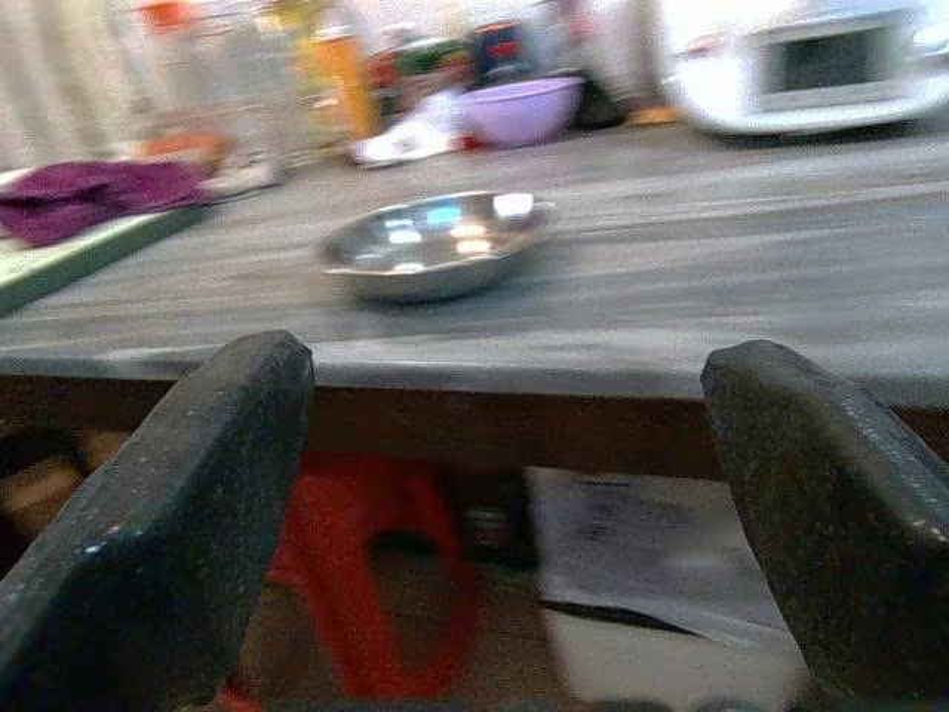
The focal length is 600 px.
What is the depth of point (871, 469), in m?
0.064
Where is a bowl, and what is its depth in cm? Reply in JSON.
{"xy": [447, 245], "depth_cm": 41.2}
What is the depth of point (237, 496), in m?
0.070
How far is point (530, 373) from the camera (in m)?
0.282
